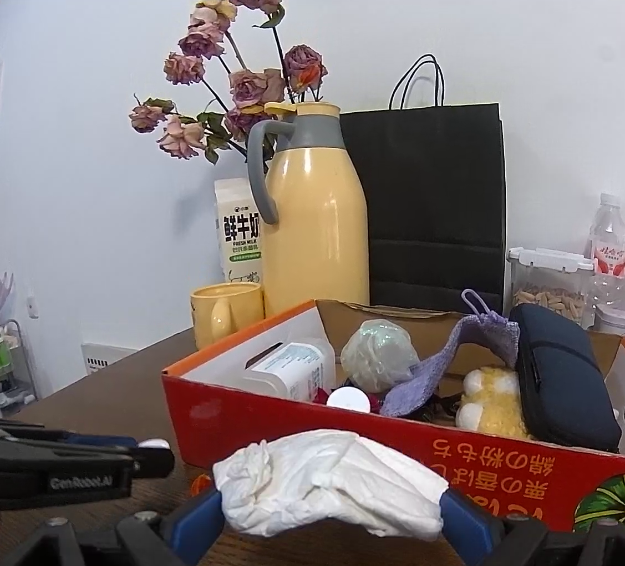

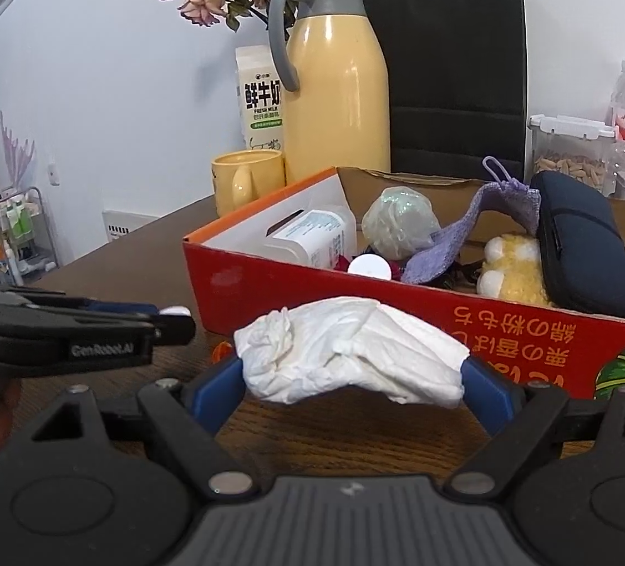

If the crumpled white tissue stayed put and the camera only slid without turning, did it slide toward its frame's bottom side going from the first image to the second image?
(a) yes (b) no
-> (a) yes
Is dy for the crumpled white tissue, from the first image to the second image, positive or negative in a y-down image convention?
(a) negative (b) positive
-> (a) negative
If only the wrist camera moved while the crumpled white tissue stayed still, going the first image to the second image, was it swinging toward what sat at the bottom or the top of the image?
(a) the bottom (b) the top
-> (a) the bottom
